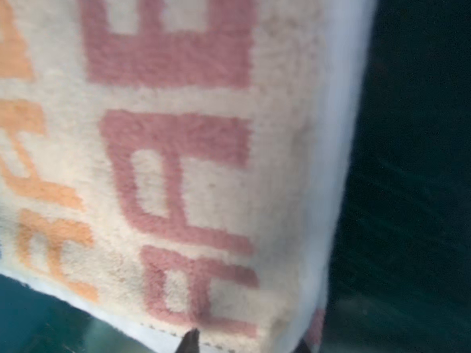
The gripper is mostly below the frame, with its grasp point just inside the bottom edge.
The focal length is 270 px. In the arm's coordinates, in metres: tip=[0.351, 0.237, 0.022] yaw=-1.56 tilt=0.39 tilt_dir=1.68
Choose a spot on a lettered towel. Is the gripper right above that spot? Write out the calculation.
Lettered towel: at (142, 157)
Spot straight below the gripper: (233, 347)
Gap right in the picture ≈ -0.024 m
Gap up in the picture ≈ 0.064 m
Picture right, in the arm's axes = (cos(yaw), sin(yaw)) = (cos(-1.56), sin(-1.56)) = (0.011, -1.000)
Picture up, in the arm's axes = (-sin(yaw), cos(yaw)) = (1.000, 0.011)
Move = gap right * picture right + gap up * picture up = -0.024 * (0.011, -1.000) + 0.064 * (1.000, 0.011) = (0.064, 0.025) m
New position = tip + move = (0.351, 0.237) + (0.064, 0.025) = (0.415, 0.262) m
Distance to move = sqrt(0.064^2 + 0.025^2) = 0.069 m
Lined up (within 0.02 m)? 0.069 >= 0.02, so no
